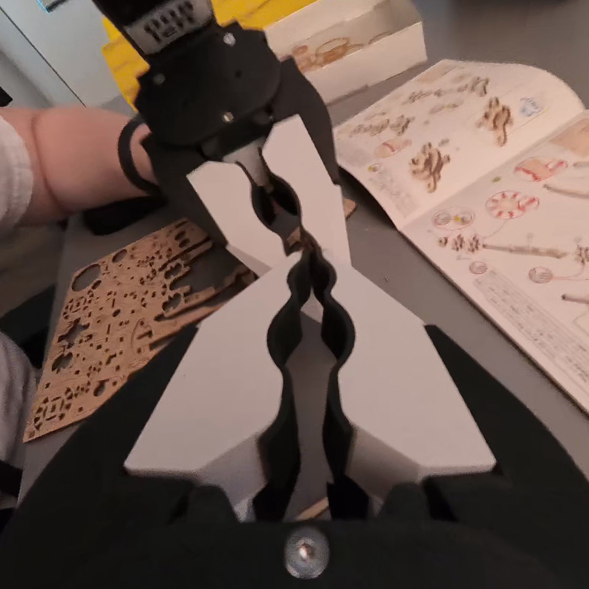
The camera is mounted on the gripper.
**I need to know which is nearer the camera, point (296, 171) or point (56, 83).
1. point (296, 171) 2. point (56, 83)**
1

**Work out how far point (301, 219) is from the camera's viewpoint.
1. 4.3 centimetres 2. 18.1 centimetres 3. 6.9 centimetres 4. 11.2 centimetres**
2

**Tell me the distance between point (231, 460) and point (570, 410).
1. 8.8 centimetres 2. 15.1 centimetres**
2

